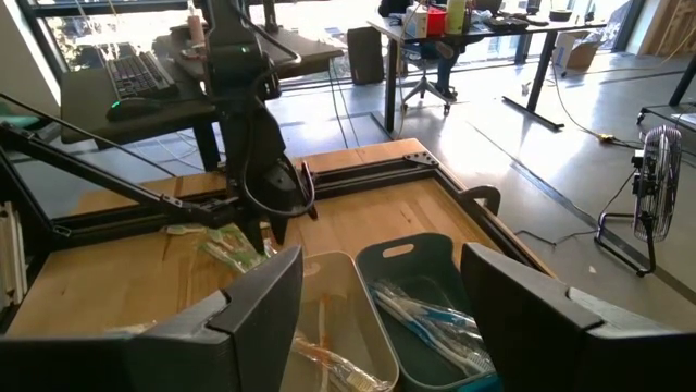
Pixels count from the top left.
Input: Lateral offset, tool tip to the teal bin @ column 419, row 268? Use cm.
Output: Around 8.3 cm right.
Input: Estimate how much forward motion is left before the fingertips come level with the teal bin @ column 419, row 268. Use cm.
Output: Around 35.1 cm forward.
